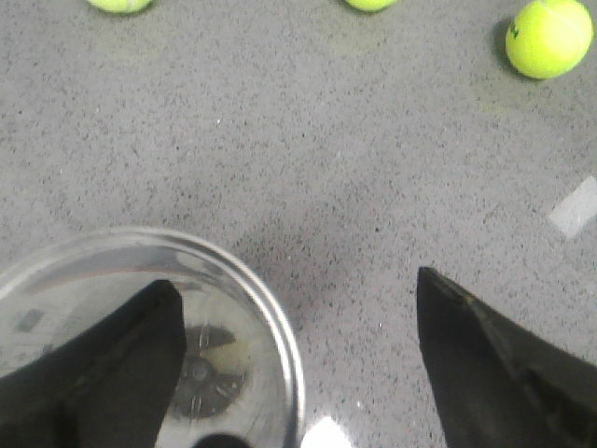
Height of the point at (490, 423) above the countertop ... 22.9 cm
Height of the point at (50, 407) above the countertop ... 23.9 cm
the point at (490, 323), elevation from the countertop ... 23.2 cm
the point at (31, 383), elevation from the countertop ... 23.3 cm
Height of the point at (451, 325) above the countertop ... 21.8 cm
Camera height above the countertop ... 31.3 cm
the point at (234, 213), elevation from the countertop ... 0.0 cm
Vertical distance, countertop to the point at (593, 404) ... 25.4 cm
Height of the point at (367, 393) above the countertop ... 0.0 cm
